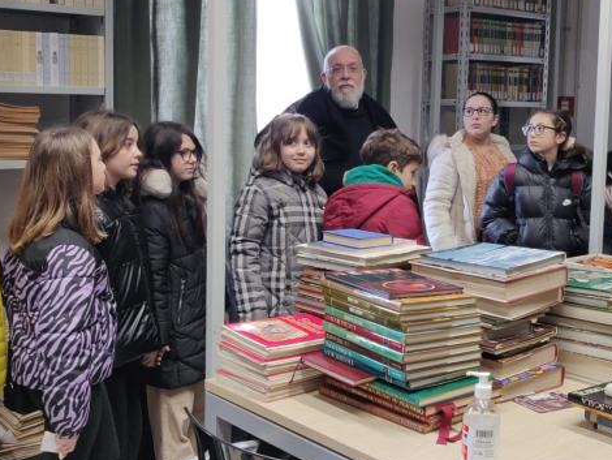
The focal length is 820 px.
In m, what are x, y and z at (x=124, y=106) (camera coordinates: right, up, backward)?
(-0.87, 0.60, -3.93)

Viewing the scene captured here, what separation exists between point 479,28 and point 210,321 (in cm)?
323

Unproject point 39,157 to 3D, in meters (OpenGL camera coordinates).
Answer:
(-0.71, 0.20, -2.20)

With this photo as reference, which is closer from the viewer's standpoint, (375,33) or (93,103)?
(93,103)

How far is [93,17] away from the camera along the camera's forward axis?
135 inches

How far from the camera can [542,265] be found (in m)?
1.92

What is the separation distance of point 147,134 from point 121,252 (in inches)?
19.6

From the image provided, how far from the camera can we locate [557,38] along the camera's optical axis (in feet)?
17.9

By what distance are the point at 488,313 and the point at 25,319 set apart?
1188mm

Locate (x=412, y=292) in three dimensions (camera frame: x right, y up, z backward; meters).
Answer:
(0.22, -0.13, -1.69)

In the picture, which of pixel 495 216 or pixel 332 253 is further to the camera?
pixel 495 216

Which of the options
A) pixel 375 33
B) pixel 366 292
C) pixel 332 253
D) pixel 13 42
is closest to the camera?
pixel 366 292

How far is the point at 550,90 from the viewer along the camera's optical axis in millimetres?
5554

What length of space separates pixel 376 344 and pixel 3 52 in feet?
7.20

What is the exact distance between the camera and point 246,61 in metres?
4.30

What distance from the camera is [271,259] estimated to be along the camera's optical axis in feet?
9.00

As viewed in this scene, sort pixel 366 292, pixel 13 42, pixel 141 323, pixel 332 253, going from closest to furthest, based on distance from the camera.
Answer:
pixel 366 292 < pixel 332 253 < pixel 141 323 < pixel 13 42

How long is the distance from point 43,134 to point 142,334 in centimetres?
74

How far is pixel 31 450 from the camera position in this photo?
119 inches

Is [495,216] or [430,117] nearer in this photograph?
[495,216]

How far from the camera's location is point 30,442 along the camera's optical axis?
3.01 m

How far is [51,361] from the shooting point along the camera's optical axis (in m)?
2.13

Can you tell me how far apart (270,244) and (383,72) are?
94.8 inches
